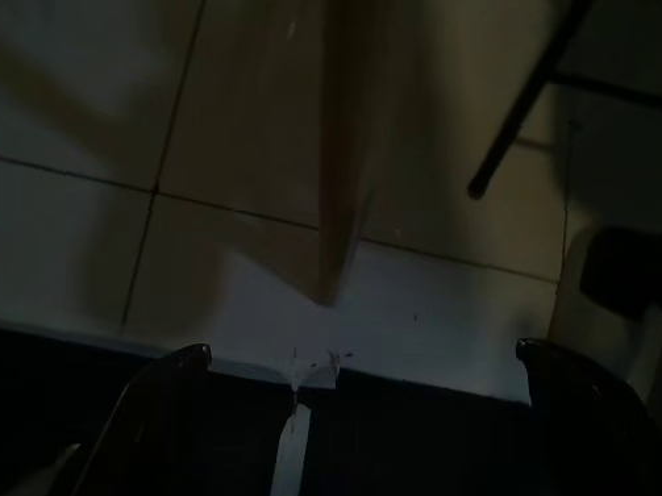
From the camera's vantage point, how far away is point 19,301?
60.3 centimetres

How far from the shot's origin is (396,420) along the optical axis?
644 mm

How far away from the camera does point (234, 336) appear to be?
63.6 cm

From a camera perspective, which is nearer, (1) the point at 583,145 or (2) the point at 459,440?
(2) the point at 459,440

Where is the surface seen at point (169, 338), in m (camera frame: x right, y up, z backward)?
(-0.191, -0.107, -0.622)

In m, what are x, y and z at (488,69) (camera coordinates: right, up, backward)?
(0.241, 0.272, -0.827)

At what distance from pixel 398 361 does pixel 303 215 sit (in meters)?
0.220

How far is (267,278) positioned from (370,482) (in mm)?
273

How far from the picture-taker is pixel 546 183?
788mm

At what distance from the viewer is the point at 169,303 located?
2.074 feet

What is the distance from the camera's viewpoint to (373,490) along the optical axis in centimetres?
61.7

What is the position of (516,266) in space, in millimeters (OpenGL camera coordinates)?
(254, -26, -736)

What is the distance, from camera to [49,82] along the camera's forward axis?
26.90 inches

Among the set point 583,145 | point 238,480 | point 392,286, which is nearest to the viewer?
point 238,480

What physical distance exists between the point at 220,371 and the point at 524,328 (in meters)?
0.400

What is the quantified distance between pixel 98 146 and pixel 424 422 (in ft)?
1.749

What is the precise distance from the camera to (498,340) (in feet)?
2.291

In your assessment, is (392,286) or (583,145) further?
(583,145)

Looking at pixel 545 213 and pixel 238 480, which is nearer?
pixel 238 480

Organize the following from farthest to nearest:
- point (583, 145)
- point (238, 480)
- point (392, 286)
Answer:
point (583, 145) > point (392, 286) > point (238, 480)

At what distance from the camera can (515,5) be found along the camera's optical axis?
0.870 meters

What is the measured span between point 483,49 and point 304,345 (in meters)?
0.536

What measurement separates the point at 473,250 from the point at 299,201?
24.5 centimetres
